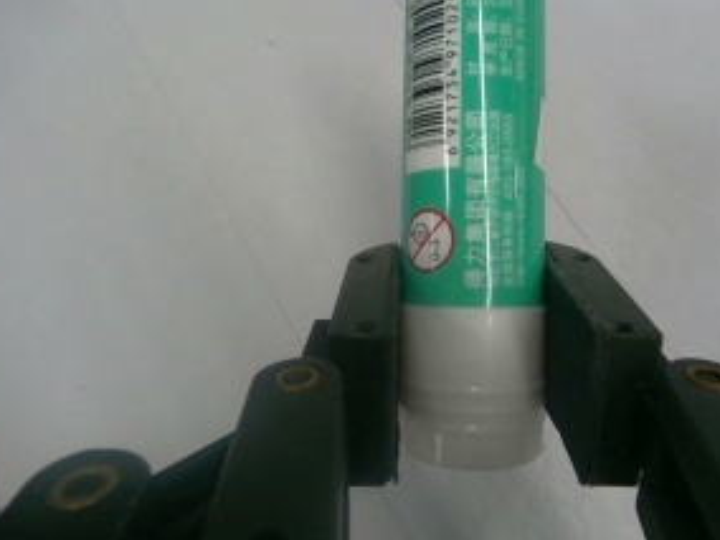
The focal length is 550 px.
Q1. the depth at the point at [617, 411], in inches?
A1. Around 2.5 inches.

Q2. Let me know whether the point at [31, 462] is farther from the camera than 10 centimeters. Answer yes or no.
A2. Yes.

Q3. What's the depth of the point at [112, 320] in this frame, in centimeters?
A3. Around 19.4 centimeters.

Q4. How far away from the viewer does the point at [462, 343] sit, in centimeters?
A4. Around 7.3 centimeters.

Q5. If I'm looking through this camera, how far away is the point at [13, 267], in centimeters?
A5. Around 20.8 centimeters.

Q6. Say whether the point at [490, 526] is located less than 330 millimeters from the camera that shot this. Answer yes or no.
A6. Yes.

